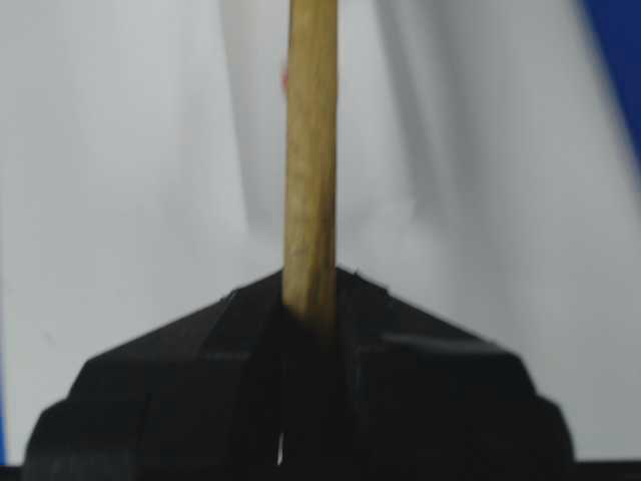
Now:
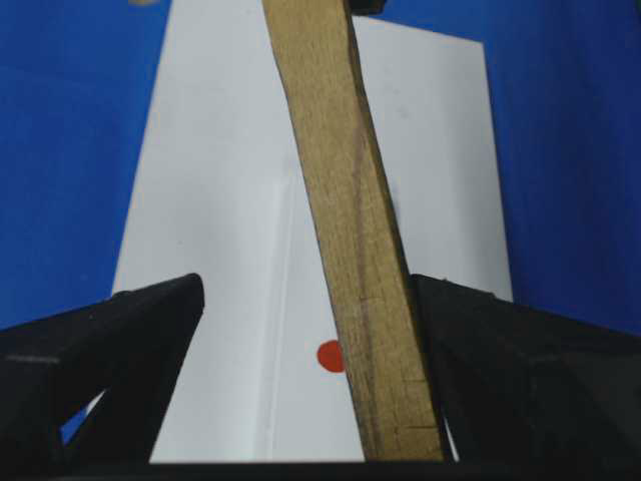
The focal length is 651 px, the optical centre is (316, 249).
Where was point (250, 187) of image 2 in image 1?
out of view
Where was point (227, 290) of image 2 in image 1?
out of view
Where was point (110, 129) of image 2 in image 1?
out of view
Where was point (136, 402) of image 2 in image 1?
on the gripper
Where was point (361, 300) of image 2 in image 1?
moved
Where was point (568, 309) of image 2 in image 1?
out of view
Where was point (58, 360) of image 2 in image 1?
on the gripper
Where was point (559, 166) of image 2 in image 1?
out of view
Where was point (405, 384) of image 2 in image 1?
moved
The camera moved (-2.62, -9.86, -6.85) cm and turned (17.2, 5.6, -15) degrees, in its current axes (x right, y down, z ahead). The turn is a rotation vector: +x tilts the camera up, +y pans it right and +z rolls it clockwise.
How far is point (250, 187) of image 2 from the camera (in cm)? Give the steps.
Match in image 1: out of view, so can't triangulate
Depth by eye ≈ 38.2 cm
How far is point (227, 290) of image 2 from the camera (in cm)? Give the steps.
Match in image 1: out of view, so can't triangulate
Depth by eye ≈ 34.9 cm
